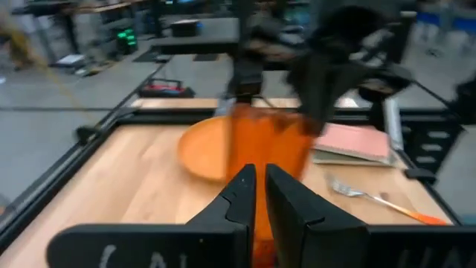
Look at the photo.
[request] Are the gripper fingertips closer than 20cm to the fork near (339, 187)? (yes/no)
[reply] No
